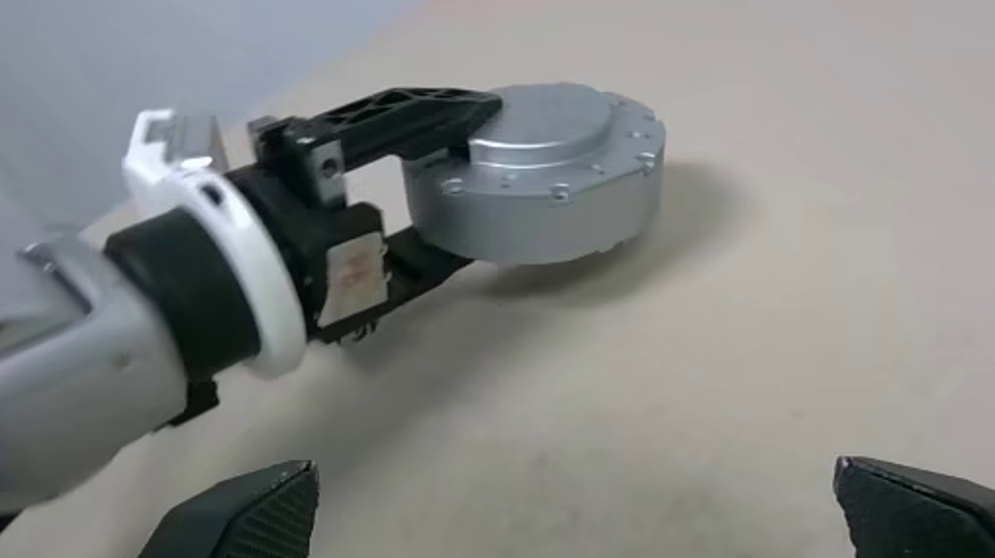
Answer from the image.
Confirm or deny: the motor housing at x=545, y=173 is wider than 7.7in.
no
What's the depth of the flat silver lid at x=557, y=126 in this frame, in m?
0.254
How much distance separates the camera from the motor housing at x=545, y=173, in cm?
24.6
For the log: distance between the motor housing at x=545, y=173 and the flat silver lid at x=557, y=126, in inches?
0.8
